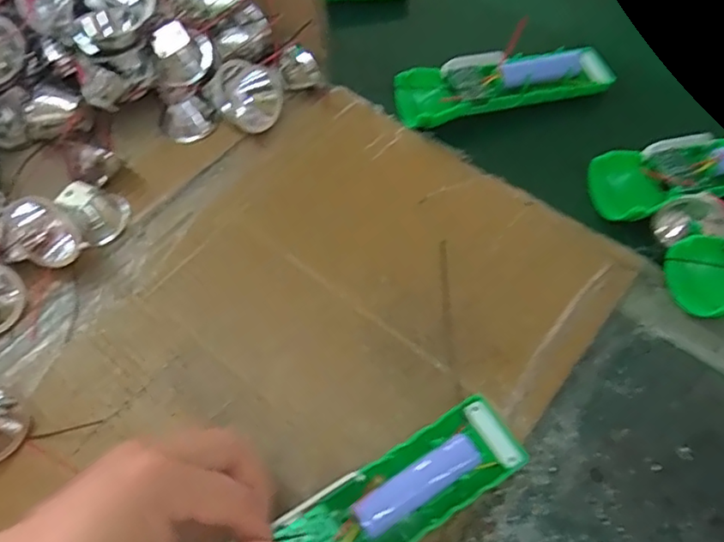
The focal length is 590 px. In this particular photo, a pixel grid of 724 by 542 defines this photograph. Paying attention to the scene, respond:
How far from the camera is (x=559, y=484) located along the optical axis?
306 mm

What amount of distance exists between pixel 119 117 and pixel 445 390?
11.72 inches

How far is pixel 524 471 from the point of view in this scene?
309 mm

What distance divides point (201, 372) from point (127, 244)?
0.103 m

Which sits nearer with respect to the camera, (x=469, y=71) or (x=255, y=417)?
(x=255, y=417)

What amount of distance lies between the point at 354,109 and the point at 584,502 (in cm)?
29.4

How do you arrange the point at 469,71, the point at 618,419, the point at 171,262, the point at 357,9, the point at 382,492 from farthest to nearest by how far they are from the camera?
the point at 357,9
the point at 469,71
the point at 171,262
the point at 618,419
the point at 382,492

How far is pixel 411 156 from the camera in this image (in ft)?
1.335

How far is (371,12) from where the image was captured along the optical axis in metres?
0.512

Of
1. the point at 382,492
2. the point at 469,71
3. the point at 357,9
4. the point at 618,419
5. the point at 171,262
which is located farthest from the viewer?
the point at 357,9

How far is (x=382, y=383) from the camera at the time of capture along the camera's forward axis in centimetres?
33.4

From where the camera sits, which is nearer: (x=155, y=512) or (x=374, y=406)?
(x=155, y=512)

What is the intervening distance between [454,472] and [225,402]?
5.19 inches

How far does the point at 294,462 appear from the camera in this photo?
313 mm

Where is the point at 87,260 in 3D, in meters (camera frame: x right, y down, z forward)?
(-0.174, -0.007, 0.375)

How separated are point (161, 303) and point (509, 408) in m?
0.216

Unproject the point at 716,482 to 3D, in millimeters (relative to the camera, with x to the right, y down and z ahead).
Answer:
(179, 107, 298)

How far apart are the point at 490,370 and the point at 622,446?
7.8 cm

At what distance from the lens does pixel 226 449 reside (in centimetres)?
27.5

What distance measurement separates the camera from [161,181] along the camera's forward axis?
401 mm

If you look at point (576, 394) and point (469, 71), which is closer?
point (576, 394)

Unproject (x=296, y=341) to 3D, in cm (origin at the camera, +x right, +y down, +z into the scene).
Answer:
(-3.9, 4.2, 34.7)

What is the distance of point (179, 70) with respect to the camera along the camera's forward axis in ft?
1.325
